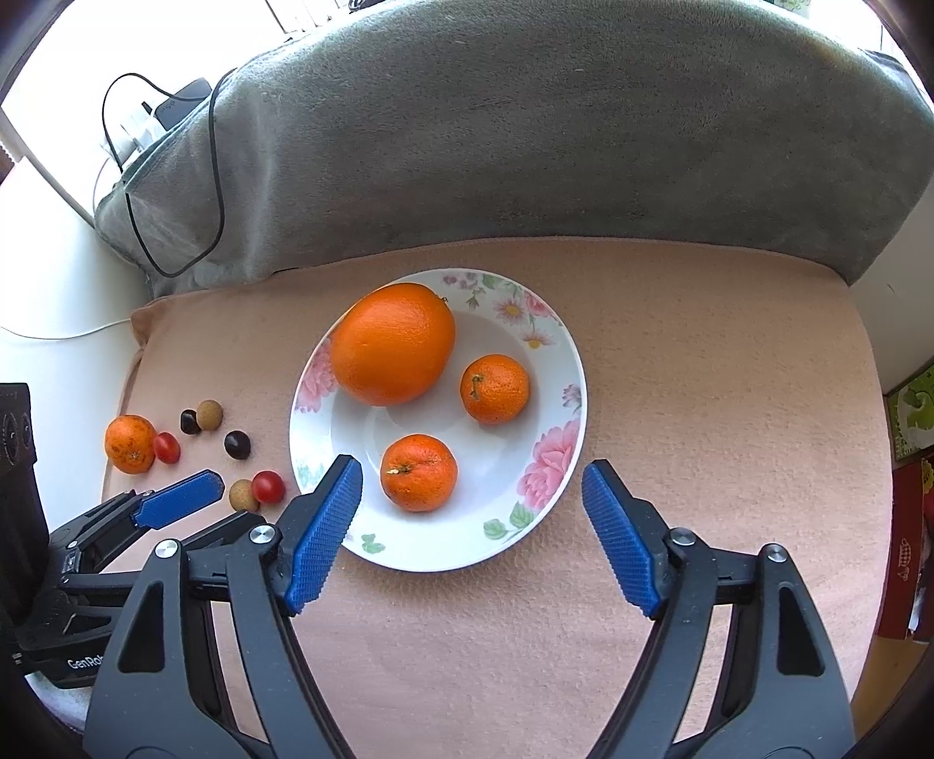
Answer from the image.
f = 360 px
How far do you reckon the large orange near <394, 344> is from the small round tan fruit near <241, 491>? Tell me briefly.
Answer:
The distance is about 17.2cm.
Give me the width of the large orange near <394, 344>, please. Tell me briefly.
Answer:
It's about 6.2cm across.
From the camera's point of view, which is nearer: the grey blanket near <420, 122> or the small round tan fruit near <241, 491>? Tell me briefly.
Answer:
It's the grey blanket.
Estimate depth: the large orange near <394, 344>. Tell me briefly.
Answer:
About 17.9cm from the camera.
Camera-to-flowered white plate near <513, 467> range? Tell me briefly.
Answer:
Somewhere near 18.2cm.
